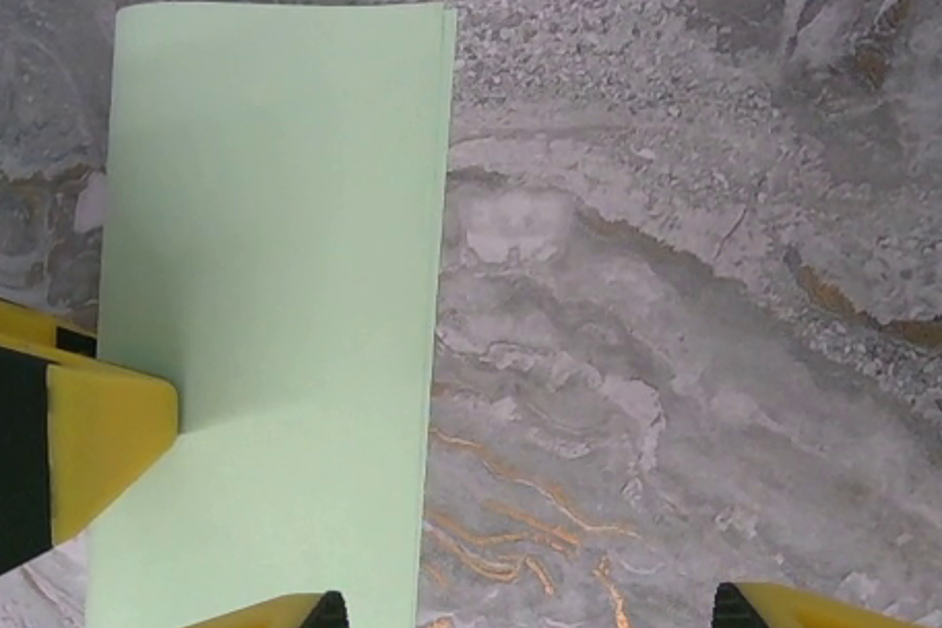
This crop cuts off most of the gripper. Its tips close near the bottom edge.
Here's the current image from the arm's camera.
Give me the in-plane correction for aiming the gripper at the paper at pixel (273, 238). Reply in plain English. To line the gripper up with the paper at pixel (273, 238), it should move 6.1 cm to the left and 0.6 cm up.
how far forward must the claw go to be level with the paper at pixel (273, 238)
Reply in plain English. Projected onto the approach axis, the distance from the fingertips to the paper at pixel (273, 238) comes to 11.7 cm.
